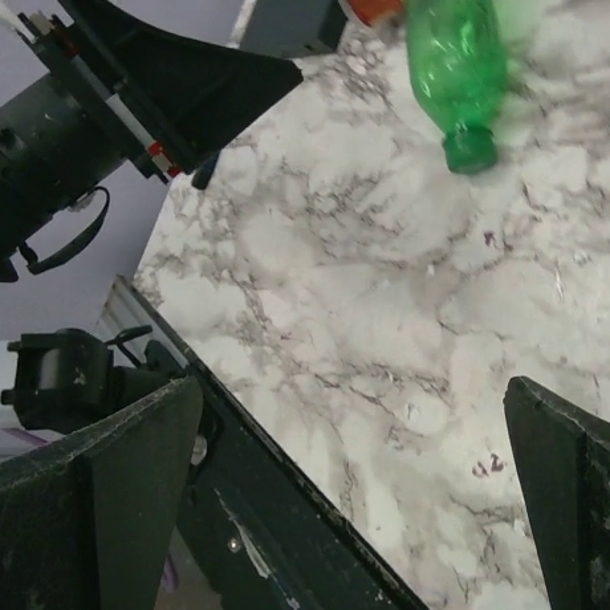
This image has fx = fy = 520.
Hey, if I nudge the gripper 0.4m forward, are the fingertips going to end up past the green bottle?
Yes
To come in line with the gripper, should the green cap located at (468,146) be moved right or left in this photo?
Left
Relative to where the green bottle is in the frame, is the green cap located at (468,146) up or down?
Down
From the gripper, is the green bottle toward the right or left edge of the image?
Right
